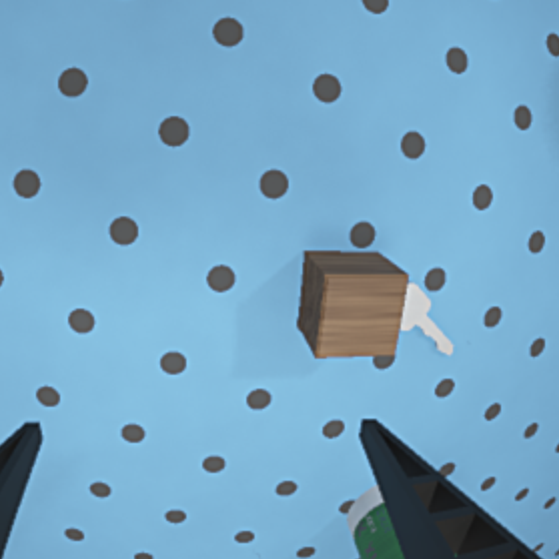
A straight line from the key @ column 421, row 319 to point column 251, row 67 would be 144 mm long.
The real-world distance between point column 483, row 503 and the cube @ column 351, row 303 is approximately 231 mm.
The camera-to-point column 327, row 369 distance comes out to 237 mm.
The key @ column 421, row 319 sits 235 mm from the camera.
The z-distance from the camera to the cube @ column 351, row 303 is 187 mm.
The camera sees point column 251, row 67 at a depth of 184 mm.
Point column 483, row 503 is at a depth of 305 mm.
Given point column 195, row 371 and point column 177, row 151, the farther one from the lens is point column 195, row 371.
